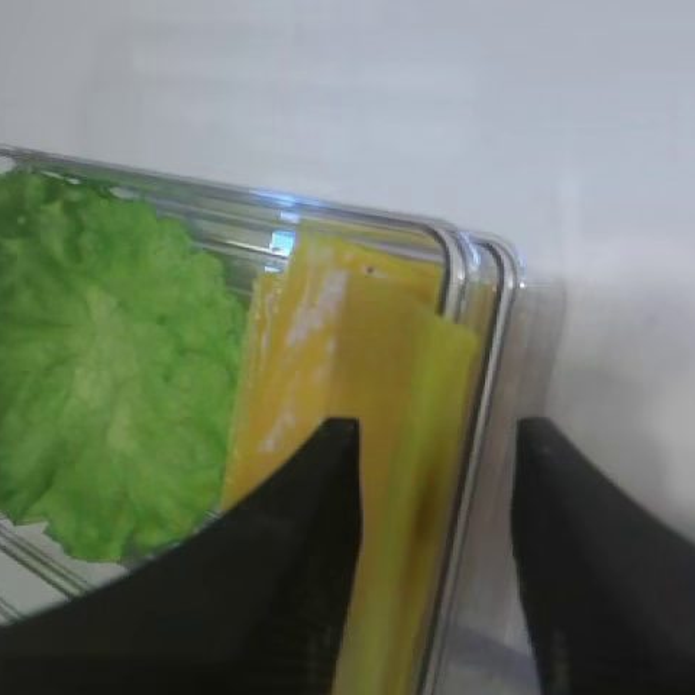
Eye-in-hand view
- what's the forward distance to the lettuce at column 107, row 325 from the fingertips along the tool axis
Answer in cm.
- 12.2 cm
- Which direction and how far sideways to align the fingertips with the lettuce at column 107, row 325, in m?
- 0.109 m left
